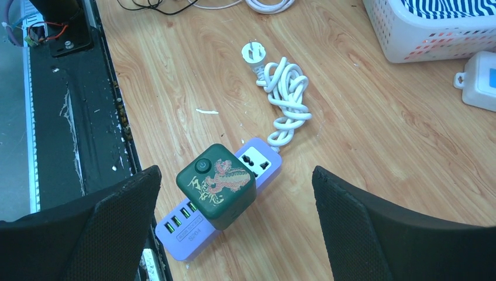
### How far is the dark green plug block located at 216,181 in front of your fingers, counting only the gripper's forward direction?
34 mm

### Along the line the hand is pointing, how far ahead of the fingertips does the purple power strip located at 192,236 lie?
10 mm

### Could you work out how far sideways the hand has to go to line up with the purple power strip located at 192,236?
50 mm to the left

### Looking at the image, is the dark green plug block located at 216,181 situated on the gripper's left or right?
Left

